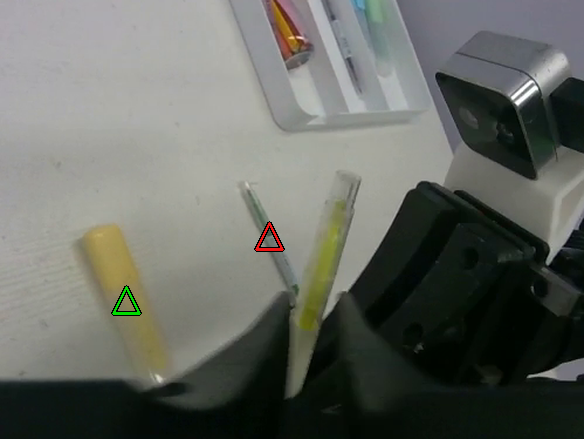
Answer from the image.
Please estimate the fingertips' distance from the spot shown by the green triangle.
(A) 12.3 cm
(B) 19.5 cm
B
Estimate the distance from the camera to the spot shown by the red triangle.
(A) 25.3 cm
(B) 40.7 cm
B
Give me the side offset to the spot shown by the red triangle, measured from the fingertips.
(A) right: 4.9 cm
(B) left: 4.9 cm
B
